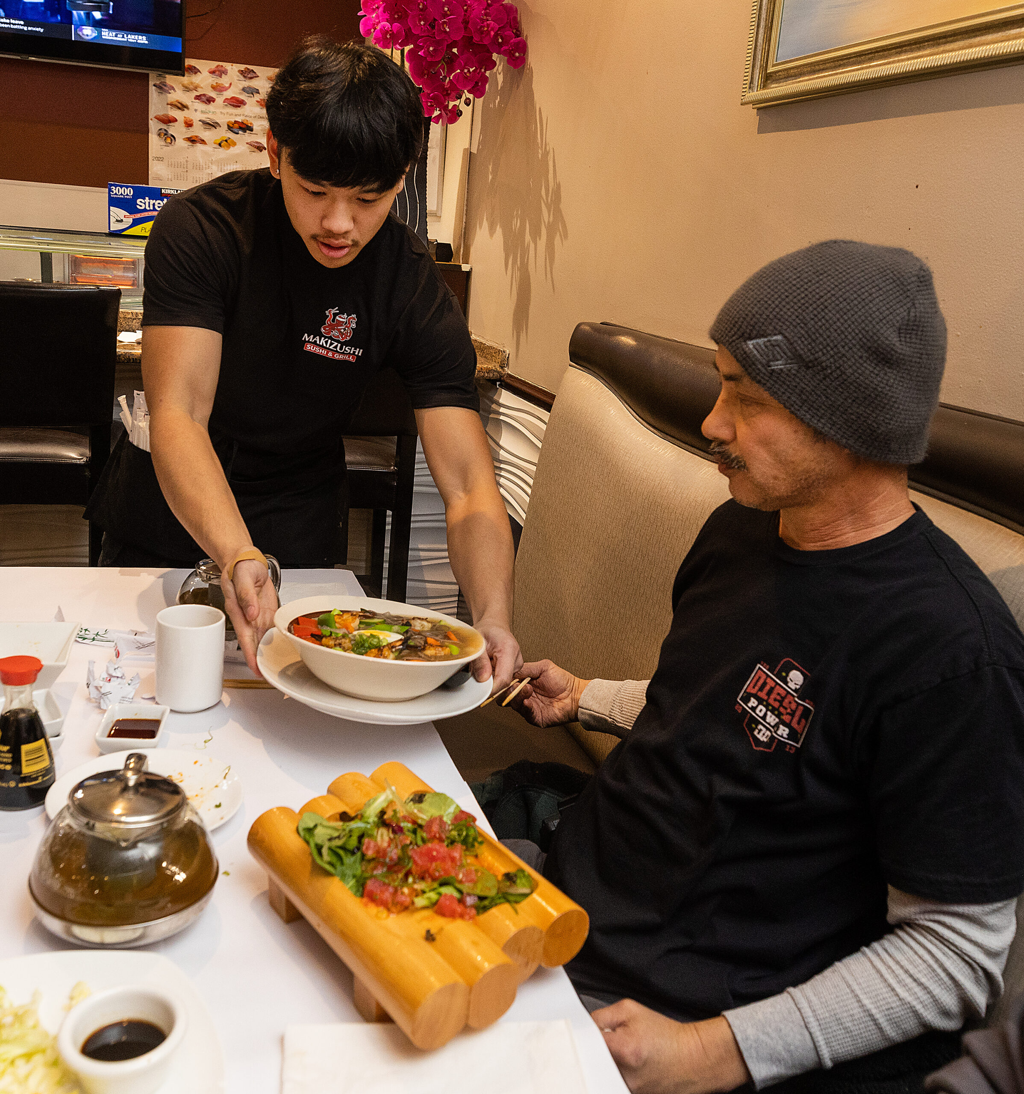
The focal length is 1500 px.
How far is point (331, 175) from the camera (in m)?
1.74
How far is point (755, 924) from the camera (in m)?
1.44
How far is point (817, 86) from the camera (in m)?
1.81
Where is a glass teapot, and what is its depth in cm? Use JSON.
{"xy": [122, 860], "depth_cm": 117.8}
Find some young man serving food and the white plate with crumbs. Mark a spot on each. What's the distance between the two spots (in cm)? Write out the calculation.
Young man serving food: at (302, 354), depth ≈ 200.7 cm
White plate with crumbs: at (175, 766), depth ≈ 141.1 cm
Difference in the image plane ≈ 46.7 cm
Depth difference = 200.7 − 141.1 = 59.6 cm
Total distance = √(difference in the image plane² + depth difference²) = √(46.7² + 59.6²) = 75.7 cm
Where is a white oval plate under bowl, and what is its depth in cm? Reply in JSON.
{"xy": [354, 708], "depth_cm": 149.0}
